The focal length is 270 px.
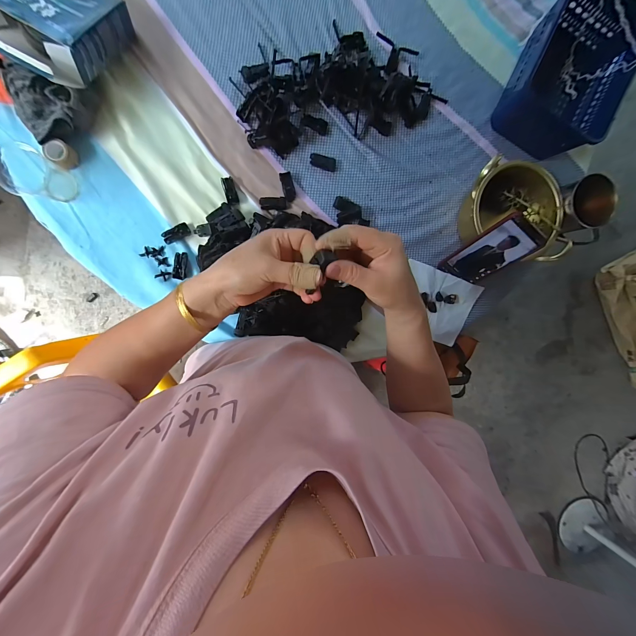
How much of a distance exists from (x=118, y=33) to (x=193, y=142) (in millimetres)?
171

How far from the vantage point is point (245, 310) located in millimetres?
498

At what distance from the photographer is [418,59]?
514mm

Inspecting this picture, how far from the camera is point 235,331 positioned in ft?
1.67

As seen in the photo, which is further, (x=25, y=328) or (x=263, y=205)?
(x=25, y=328)

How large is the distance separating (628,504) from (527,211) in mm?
2410

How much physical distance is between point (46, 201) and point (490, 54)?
0.87m

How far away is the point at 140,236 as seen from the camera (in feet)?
1.58

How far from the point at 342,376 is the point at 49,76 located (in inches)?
22.06

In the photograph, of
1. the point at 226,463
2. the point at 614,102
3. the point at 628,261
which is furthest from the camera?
the point at 628,261

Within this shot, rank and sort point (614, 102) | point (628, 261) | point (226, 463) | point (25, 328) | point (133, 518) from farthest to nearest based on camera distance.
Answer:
point (628, 261), point (25, 328), point (614, 102), point (226, 463), point (133, 518)

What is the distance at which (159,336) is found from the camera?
10.75 inches

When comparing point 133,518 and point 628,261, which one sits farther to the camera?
point 628,261

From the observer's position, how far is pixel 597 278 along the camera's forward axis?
1592mm

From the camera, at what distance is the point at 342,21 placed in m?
0.49

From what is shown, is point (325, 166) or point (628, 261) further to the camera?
point (628, 261)

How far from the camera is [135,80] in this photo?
455 millimetres

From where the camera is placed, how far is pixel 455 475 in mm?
227

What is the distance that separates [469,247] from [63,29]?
688mm

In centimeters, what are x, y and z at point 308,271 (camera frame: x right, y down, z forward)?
(-0.9, -4.2, 24.3)

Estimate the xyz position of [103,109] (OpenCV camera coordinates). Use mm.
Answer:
(-356, -346, 452)

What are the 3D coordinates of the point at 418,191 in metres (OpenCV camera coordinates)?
(0.200, -0.250, 0.538)

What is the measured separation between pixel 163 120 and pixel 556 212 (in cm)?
72.8
